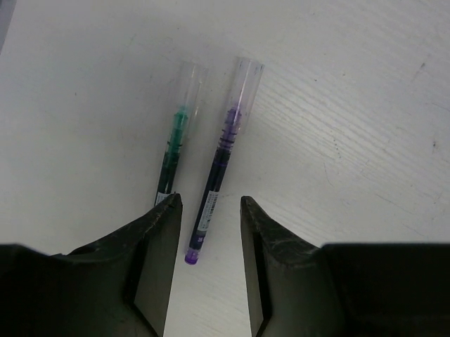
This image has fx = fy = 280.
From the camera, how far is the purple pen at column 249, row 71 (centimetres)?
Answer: 16.5
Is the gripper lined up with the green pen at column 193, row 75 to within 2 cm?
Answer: No
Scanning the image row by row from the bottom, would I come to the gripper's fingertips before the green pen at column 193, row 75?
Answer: Yes
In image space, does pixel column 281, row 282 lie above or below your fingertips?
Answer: Below
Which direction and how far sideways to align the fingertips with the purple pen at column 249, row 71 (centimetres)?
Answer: 2.3 to the right
